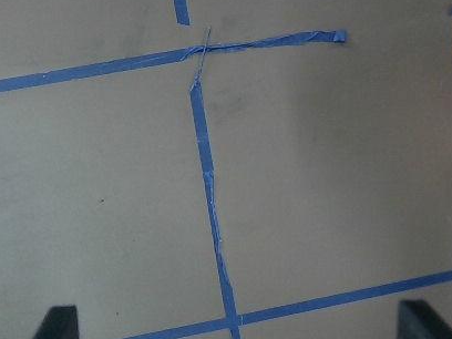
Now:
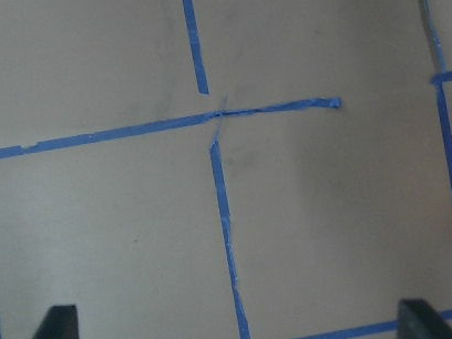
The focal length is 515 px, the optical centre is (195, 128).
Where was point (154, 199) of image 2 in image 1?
[124, 152]
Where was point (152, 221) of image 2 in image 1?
[121, 177]
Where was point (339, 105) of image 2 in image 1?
[344, 40]
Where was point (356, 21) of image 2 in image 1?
out of view
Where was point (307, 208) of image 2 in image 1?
[303, 161]
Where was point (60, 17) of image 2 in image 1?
out of view
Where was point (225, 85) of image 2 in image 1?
[209, 14]
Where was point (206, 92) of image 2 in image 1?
[186, 23]
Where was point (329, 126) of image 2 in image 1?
[331, 65]
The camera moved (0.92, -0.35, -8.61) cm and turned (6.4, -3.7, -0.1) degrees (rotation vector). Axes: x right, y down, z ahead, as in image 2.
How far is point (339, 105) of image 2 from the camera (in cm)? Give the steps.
In image 1: (344, 40)
Lens distortion: small
Corrected for the turn = (344, 40) rotated by (-6.4, 3.7, 0.1) degrees = (379, 97)
Shift in x = 379 - 339 = 40 px
Pixels from centre = 379 - 195 = 184 px
Depth = (focal length × move right - pixels from centre × move ahead) / shift = (515 × 0.92 - 184 × (-8.61)) / 40 = (473.8 - (-1584.24)) / 40 = 2058.04 / 40 = 51.5 cm
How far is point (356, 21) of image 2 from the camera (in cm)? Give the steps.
In image 1: out of view, so can't triangulate
Depth by eye ≈ 52.1 cm
